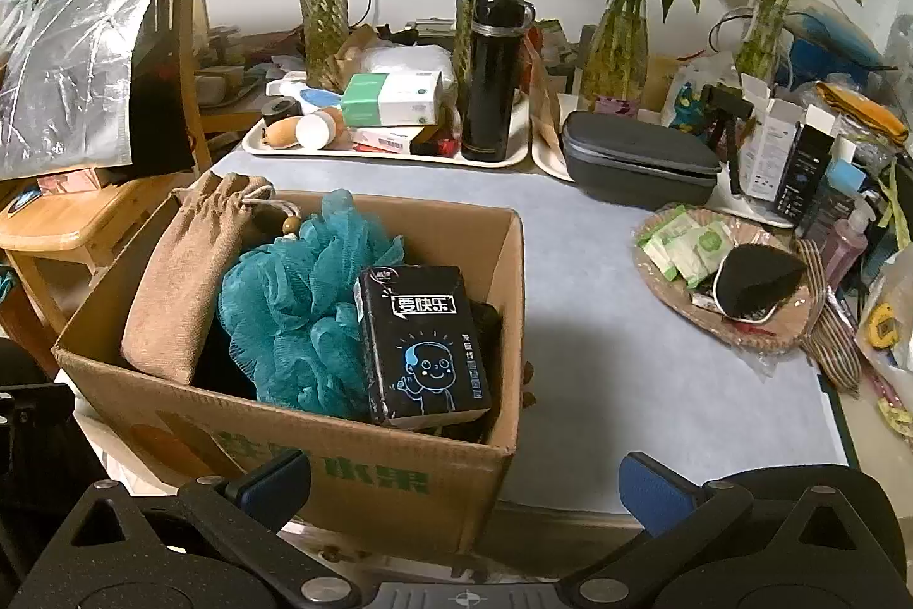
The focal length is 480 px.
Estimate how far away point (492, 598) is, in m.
0.056
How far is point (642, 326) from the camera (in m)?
0.460
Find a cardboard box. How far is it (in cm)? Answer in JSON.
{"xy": [322, 458], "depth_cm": 21.2}
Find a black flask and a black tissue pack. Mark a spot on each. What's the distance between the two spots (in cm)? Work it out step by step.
Black flask: at (489, 79), depth ≈ 53.2 cm
Black tissue pack: at (420, 344), depth ≈ 20.7 cm
Difference in the image plane ≈ 33.3 cm
Depth difference = 53.2 − 20.7 = 32.5 cm
Distance = √(difference in the image plane² + depth difference²) = √(33.3² + 32.5²) = 46.5 cm
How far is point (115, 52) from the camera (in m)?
0.506
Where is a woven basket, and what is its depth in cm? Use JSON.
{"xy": [670, 294], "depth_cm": 47.5}
